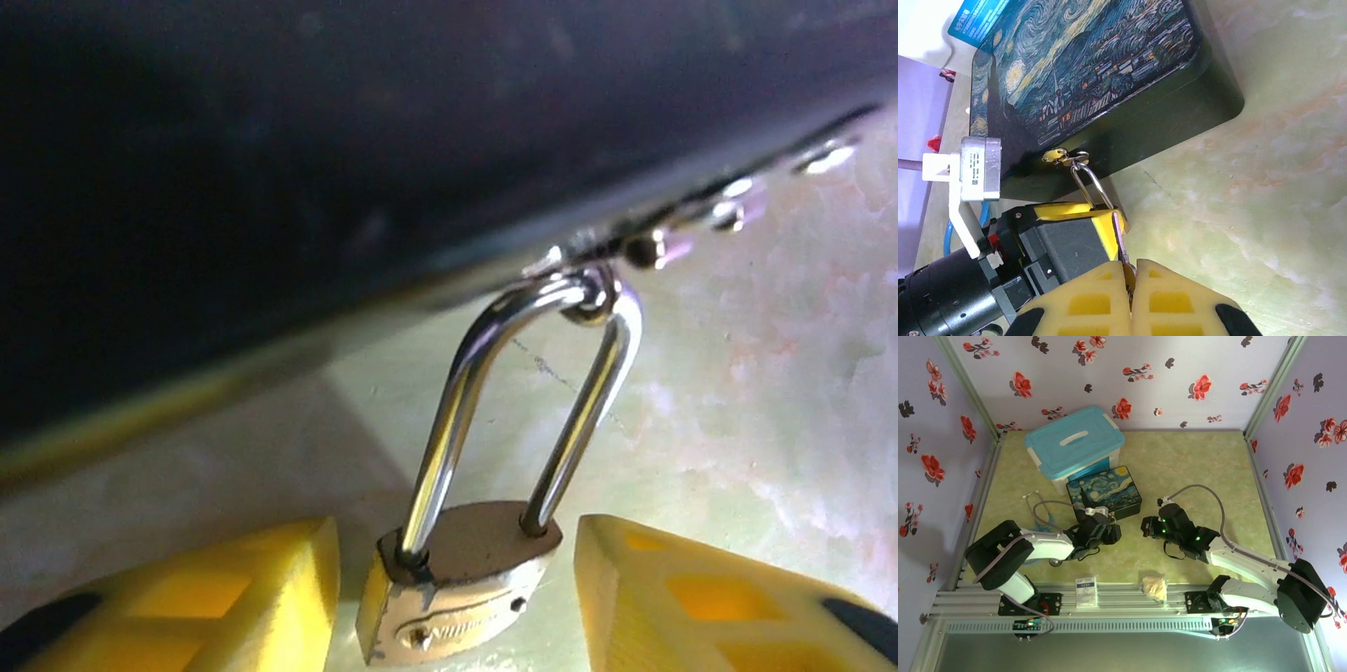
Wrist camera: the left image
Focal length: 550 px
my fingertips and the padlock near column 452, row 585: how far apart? 1.9 centimeters.
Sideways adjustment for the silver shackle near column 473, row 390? Right by 0.2 centimeters.
